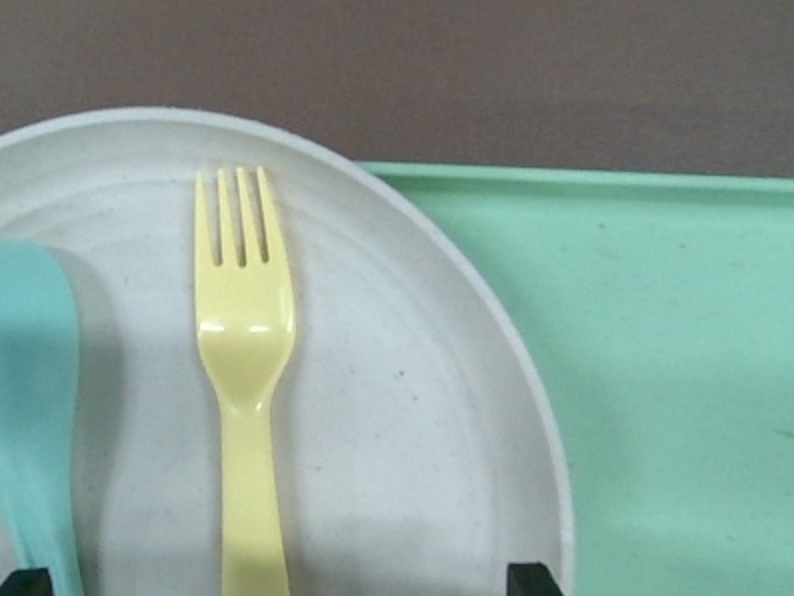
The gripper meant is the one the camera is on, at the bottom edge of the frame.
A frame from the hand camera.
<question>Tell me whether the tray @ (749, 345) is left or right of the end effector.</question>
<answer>right</answer>
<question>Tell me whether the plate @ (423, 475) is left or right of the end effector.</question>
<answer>right</answer>
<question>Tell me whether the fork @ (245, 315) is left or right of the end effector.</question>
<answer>left</answer>
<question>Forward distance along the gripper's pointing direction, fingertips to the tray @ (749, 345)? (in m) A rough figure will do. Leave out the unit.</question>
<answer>0.03</answer>
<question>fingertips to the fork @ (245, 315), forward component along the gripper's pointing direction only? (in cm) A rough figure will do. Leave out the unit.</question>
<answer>4</answer>
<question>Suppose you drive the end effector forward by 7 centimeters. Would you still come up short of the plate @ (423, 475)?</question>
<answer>nope</answer>
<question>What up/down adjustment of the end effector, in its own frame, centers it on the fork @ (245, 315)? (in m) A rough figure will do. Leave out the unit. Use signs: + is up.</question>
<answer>0.05</answer>
